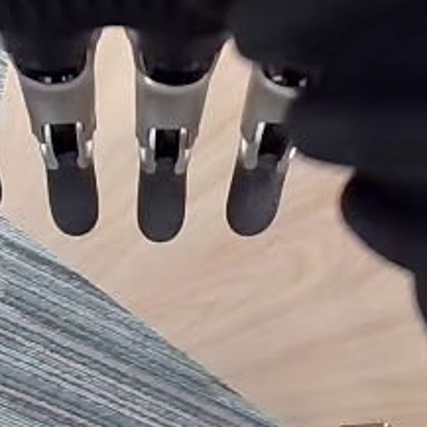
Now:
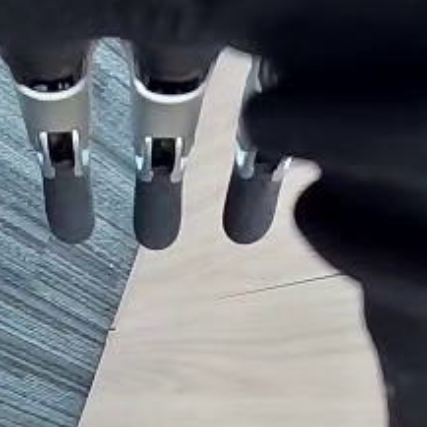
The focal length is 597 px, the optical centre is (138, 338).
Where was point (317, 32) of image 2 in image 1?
on the gripper
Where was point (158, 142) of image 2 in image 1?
on the gripper
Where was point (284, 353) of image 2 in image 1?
out of view
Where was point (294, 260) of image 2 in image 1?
out of view
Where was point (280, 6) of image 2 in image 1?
on the gripper
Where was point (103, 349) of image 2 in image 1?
out of view
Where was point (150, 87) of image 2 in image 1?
on the gripper
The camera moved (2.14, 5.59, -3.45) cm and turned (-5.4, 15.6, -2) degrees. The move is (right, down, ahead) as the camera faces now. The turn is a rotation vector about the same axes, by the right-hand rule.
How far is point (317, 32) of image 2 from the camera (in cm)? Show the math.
Same point in image 1: it moves with the camera, so can't triangulate
Depth by eye ≈ 5.1 cm
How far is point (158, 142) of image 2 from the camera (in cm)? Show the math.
Same point in image 1: it moves with the camera, so can't triangulate
Depth by eye ≈ 14.3 cm
